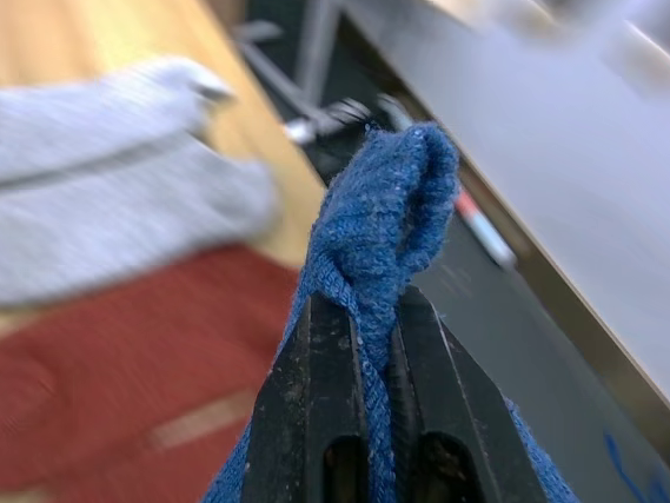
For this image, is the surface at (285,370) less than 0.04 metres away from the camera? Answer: No.
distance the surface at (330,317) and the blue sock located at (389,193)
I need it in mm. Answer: Around 25 millimetres.
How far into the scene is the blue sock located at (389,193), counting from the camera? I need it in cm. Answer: Around 8.4 centimetres.
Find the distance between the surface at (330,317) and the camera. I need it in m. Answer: Around 0.075 metres.
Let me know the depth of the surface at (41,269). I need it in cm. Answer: Around 22.7 centimetres.
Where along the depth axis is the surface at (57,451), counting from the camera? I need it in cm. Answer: Around 19.1 centimetres.
